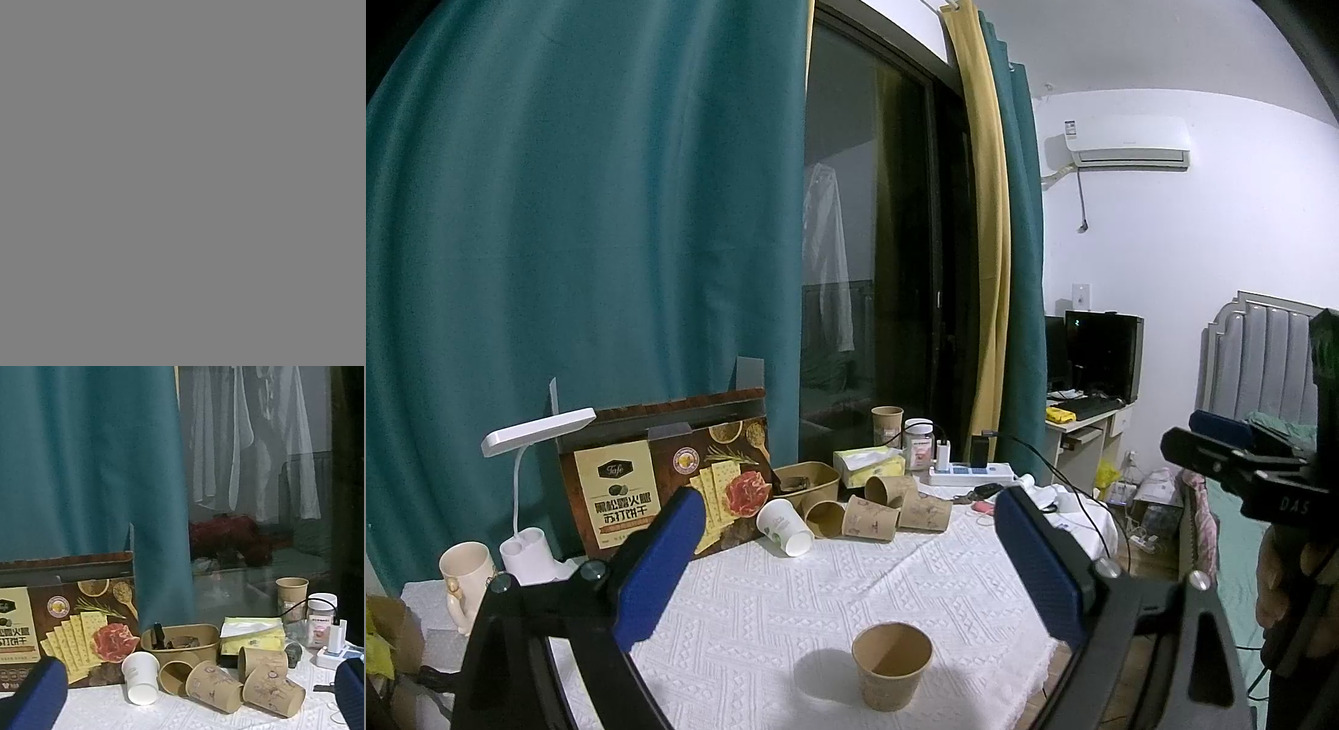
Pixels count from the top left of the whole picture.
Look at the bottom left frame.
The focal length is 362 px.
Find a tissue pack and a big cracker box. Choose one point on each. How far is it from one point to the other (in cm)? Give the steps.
Tissue pack: at (253, 633), depth ≈ 69.6 cm
Big cracker box: at (58, 624), depth ≈ 63.2 cm
Difference in the image plane ≈ 36.8 cm
Depth difference = 69.6 - 63.2 = 6.4 cm
Straight-line distance = √(difference in the image plane² + depth difference²) = √(36.8² + 6.4²) = 37.4 cm
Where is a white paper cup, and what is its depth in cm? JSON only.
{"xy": [142, 677], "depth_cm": 61.6}
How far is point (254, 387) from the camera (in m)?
1.125
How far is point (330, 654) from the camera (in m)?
0.687
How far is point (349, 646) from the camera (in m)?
0.710
